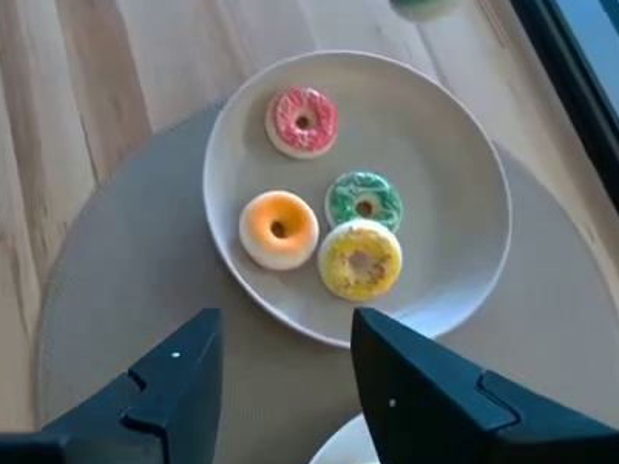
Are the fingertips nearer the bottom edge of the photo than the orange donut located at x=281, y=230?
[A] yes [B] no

[A]

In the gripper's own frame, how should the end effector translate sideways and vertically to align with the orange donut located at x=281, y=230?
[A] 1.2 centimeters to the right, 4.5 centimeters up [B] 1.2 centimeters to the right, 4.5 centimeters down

[B]

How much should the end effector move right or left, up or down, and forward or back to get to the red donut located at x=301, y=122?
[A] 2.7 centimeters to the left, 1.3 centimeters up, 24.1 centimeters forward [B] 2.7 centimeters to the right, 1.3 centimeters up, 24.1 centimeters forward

[B]

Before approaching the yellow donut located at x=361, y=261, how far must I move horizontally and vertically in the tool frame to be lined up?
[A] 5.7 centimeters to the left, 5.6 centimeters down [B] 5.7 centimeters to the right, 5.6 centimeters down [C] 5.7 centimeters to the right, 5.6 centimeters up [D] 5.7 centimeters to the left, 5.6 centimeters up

[B]

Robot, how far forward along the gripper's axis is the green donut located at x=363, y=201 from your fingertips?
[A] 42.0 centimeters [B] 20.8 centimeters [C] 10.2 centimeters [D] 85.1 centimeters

[B]

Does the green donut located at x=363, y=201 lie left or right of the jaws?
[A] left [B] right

[B]

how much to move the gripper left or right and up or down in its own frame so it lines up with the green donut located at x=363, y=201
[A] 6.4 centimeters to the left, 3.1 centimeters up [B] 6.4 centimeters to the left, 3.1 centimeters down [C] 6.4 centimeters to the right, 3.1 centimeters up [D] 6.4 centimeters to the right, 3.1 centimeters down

[D]

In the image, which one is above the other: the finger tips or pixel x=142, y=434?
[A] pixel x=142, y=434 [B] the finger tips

[B]

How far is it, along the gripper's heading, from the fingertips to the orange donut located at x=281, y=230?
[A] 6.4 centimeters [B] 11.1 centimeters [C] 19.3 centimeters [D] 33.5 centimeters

[C]

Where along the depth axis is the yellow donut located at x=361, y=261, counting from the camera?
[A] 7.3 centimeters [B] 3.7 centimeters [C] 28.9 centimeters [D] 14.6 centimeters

[C]

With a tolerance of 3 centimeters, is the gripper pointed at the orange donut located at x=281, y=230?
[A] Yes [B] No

[B]

